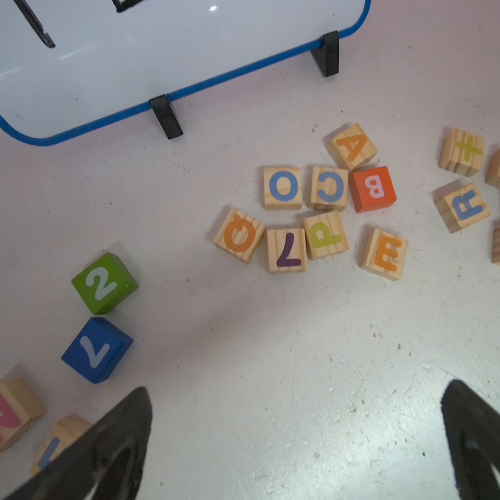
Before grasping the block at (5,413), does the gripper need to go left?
yes

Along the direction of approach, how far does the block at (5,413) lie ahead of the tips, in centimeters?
Looks like 4.9cm.

